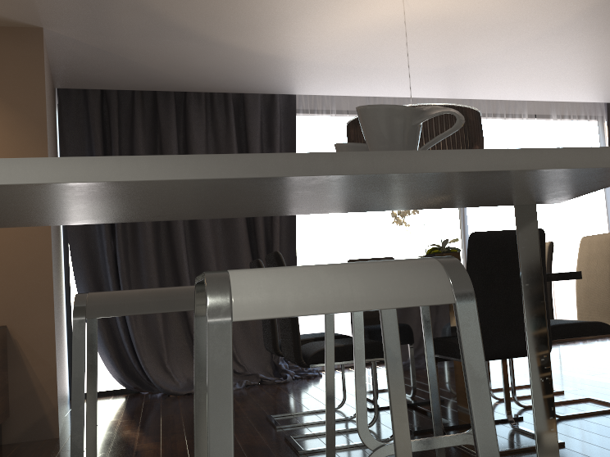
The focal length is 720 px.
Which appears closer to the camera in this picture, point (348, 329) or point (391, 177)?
point (391, 177)

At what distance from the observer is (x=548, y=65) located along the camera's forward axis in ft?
19.4

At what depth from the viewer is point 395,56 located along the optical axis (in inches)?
216

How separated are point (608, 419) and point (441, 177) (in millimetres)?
2760

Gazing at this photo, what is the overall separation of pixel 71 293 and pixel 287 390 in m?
2.06

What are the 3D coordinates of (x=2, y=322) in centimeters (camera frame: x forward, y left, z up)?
(441, 177, -55)

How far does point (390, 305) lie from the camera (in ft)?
2.97

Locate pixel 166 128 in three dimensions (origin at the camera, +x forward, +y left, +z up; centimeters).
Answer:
(628, 117, 85)

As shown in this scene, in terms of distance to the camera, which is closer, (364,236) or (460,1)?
(460,1)

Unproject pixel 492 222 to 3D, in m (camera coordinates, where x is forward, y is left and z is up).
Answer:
(7.36, -1.94, 0.06)

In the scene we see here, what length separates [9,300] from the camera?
4.43m

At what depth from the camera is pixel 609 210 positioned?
309 inches

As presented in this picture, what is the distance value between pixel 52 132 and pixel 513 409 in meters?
3.66

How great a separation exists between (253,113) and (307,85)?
632 millimetres

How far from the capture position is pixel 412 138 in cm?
141

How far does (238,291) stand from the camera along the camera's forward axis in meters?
0.89

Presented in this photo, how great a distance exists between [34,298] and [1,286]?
7.7 inches

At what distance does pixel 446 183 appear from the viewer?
55.9 inches

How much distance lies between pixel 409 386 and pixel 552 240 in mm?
3870

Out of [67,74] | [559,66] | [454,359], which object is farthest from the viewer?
[559,66]

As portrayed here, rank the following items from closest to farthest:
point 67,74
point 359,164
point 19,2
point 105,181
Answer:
point 105,181 → point 359,164 → point 19,2 → point 67,74

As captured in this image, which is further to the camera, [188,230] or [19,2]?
[188,230]

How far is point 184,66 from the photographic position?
18.1 ft
